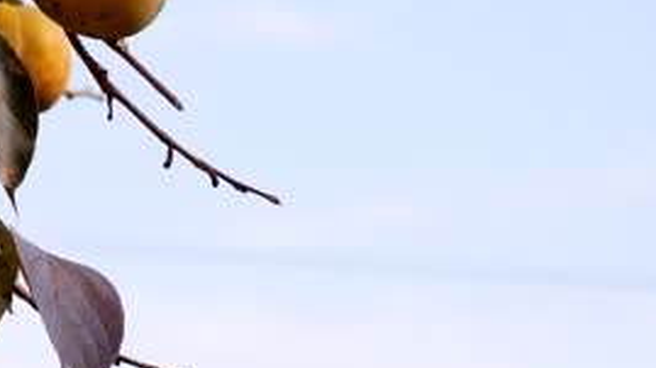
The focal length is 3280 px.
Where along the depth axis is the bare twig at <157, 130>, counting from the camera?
about 179 cm
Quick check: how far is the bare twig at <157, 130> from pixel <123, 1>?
about 20 cm
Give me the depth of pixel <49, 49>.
about 161 cm
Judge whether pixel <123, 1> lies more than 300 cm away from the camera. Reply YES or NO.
NO
